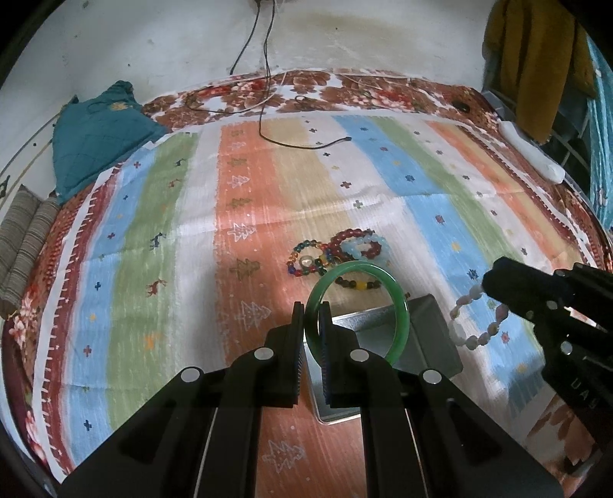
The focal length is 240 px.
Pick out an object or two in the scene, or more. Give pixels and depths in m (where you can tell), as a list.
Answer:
- striped bedspread [153, 215]: 0.356 m
- teal cloth [96, 134]
- light blue bead bracelet [368, 247]
- green bangle [358, 312]
- black cable [260, 133]
- yellow bead [358, 284]: 0.297 m

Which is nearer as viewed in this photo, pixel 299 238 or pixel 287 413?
pixel 287 413

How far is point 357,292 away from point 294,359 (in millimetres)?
224

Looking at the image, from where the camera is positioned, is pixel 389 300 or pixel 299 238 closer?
pixel 389 300

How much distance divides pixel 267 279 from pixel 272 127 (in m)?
0.441

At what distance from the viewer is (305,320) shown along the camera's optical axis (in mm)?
115

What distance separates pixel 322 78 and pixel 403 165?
1.904 feet

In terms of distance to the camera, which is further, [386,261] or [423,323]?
[386,261]

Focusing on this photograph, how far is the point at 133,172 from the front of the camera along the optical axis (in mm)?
435

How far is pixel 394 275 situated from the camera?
1.003 ft

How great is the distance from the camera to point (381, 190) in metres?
0.406

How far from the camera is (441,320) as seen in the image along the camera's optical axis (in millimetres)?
202

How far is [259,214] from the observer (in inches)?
14.28

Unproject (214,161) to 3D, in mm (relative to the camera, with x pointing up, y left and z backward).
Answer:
(199, 208, -452)

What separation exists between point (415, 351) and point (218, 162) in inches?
19.24

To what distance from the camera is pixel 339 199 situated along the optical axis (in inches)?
15.31

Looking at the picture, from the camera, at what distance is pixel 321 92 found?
701 millimetres

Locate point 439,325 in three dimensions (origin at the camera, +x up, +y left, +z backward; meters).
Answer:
(-0.072, -0.128, -0.202)
